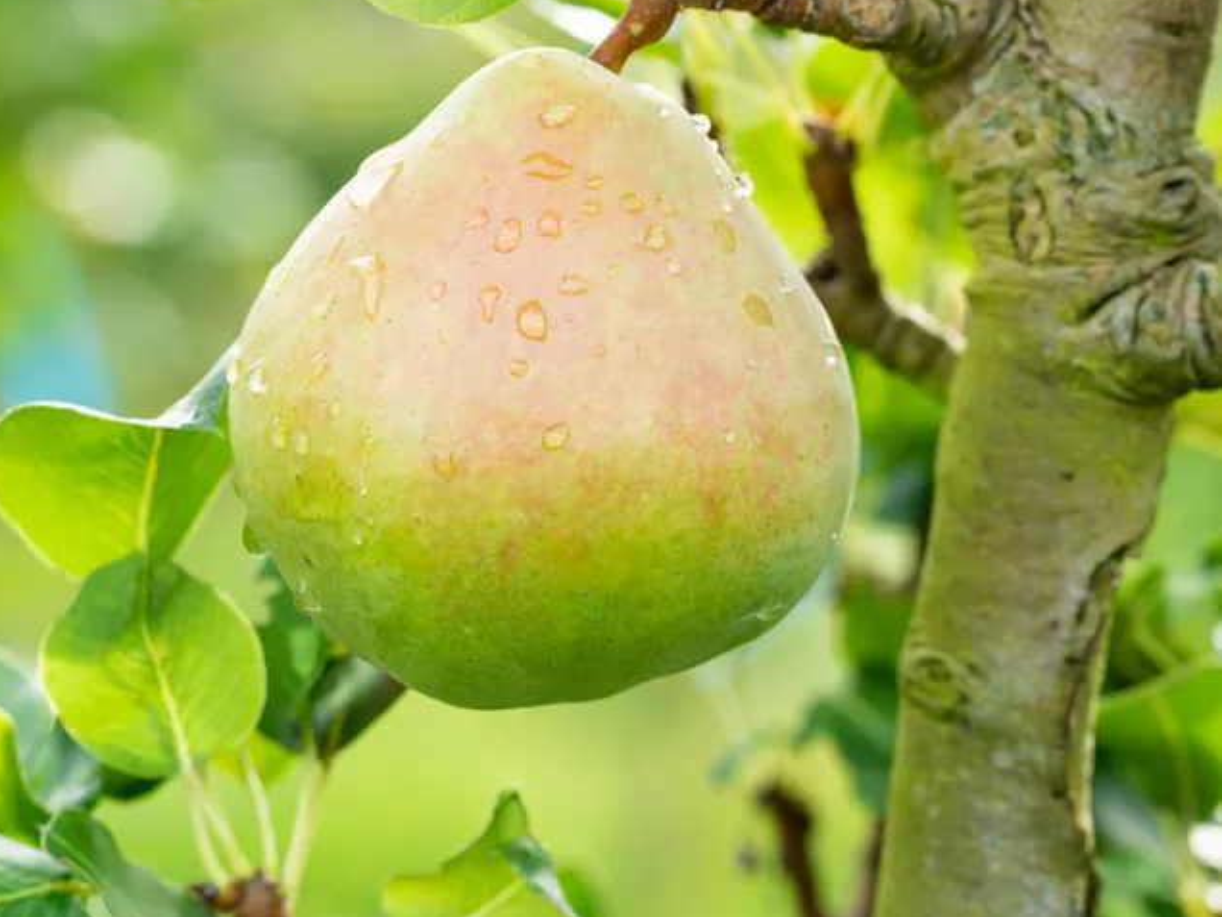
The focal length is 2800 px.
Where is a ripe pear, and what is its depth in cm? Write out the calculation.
Position in the image: (542, 396)
Endpoints: (537, 702), (554, 50)
Size in pixels = √((554 - 537)² + (702 - 50)²) = 652 px
Physical size ≈ 7.8 cm
Distance = focal length · physical size / size in pixels = 2800 · 7.8 / 652 = 33.5 cm
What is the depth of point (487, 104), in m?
0.353
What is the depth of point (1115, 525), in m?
0.404
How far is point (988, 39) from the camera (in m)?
0.406
